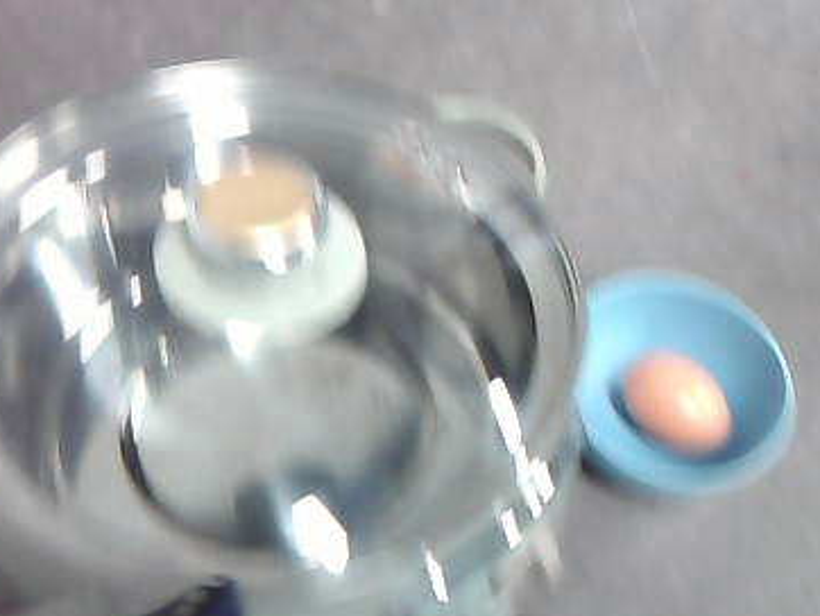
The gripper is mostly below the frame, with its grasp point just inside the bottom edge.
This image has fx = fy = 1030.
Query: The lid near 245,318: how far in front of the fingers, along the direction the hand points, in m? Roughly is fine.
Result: 0.22m
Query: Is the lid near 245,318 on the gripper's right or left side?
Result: Left
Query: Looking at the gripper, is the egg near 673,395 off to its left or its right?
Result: Right
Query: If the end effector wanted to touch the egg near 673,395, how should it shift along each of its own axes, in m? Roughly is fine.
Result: Right: 0.05m, down: 0.10m, forward: 0.36m
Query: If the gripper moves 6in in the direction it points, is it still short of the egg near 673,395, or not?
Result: Yes
